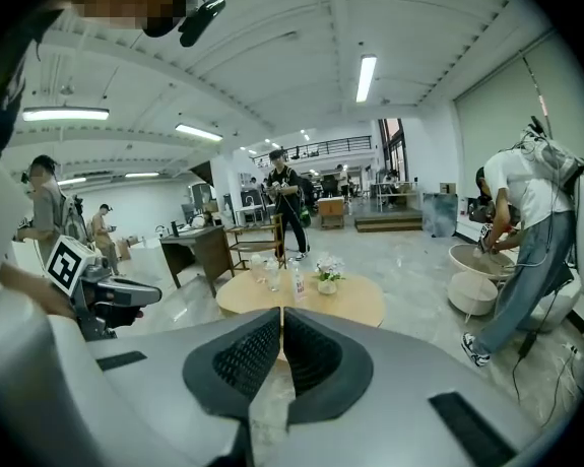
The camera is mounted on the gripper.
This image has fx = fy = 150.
What distance is the table located at x=315, y=305 from the camera at?
1. 74 centimetres
2. 152 centimetres
3. 36 centimetres

1

What depth would a depth sensor at the camera report for the spot at pixel x=363, y=231?
1. 158 centimetres
2. 320 centimetres
3. 225 centimetres
4. 455 centimetres

2

Please give distance of the spot at pixel x=261, y=132 from the table located at x=315, y=305.
1. 430 centimetres
2. 659 centimetres

1

Compare the depth of the spot at pixel x=234, y=142 and the spot at pixel x=230, y=209. Which is farther?
1. the spot at pixel x=234, y=142
2. the spot at pixel x=230, y=209

2

Of the spot at pixel x=213, y=136 and the spot at pixel x=261, y=132, is the latter farther from the camera?
1. Yes
2. No

1

What distance is the spot at pixel x=319, y=205 from the camera at?
1. 199 centimetres
2. 60 centimetres
3. 363 centimetres
4. 109 centimetres

3

